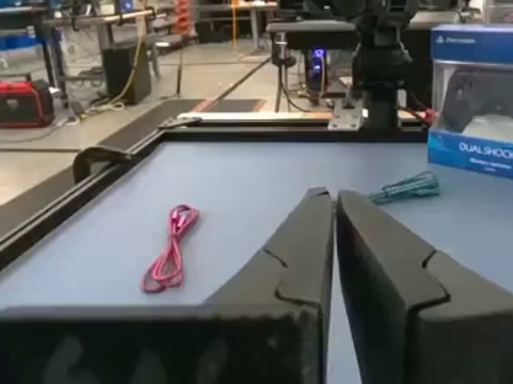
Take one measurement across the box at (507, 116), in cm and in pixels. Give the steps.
Actual size ≈ 16.7 cm
Edge pixels: (506, 176), (511, 25)
Size in pixels = √((511 − 506)² + (176 − 25)²) = 151 px
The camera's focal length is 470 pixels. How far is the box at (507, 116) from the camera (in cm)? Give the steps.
Depth = focal length × actual size / size in pixels = 470 × 16.7 / 151 = 52.0 cm
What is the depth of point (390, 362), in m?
0.07
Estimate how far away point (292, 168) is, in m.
0.56
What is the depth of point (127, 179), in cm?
57.3
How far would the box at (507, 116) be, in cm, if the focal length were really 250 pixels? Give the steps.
Depth = focal length × actual size / size in pixels = 250 × 16.7 / 151 = 27.6 cm
